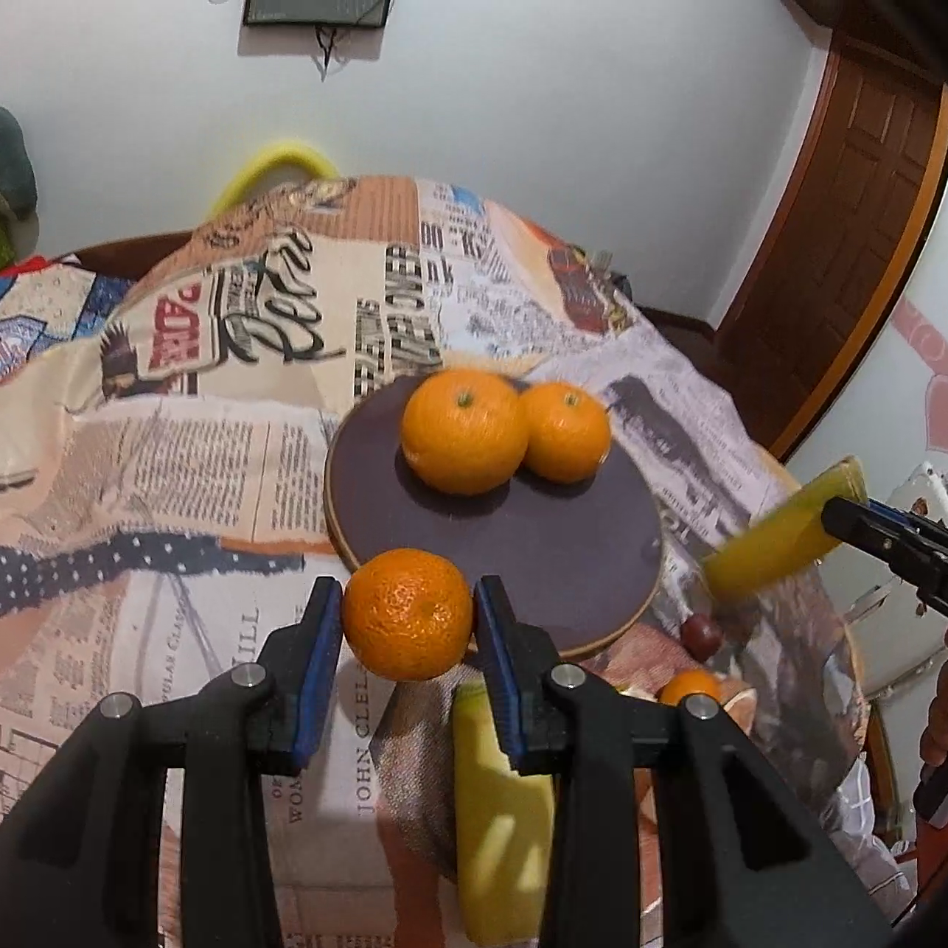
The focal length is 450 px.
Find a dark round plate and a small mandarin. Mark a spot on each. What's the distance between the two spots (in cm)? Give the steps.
Dark round plate: pixel (558, 583), depth: about 21.9 cm
Small mandarin: pixel (408, 614), depth: about 10.7 cm
Offset across the image: about 7.9 cm
Depth offset = 21.9 - 10.7 = 11.2 cm
Straight-line distance = sqrt(offset across the image^2 + depth offset^2) = sqrt(7.9^2 + 11.2^2) = 13.7 cm
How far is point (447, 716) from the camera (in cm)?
16.7
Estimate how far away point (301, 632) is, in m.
0.09
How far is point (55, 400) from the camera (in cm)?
24.9
